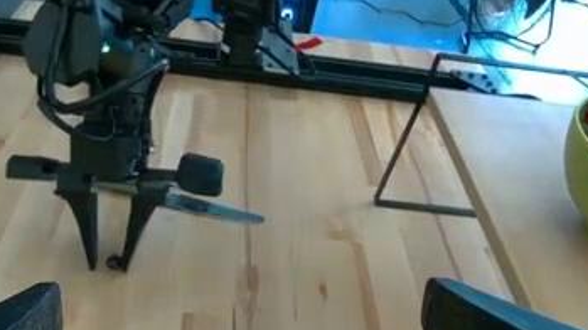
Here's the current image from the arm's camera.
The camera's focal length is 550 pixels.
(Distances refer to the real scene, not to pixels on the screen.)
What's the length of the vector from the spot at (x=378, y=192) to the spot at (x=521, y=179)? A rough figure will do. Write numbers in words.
twenty centimetres
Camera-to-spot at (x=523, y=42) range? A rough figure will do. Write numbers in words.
three hundred seventeen centimetres
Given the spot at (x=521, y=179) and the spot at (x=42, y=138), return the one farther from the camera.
the spot at (x=42, y=138)
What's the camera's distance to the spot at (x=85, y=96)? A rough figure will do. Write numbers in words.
forty-four centimetres
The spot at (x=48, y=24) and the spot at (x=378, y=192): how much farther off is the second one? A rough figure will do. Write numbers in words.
twenty-five centimetres
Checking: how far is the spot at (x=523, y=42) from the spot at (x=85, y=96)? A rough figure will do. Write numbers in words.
three hundred ten centimetres
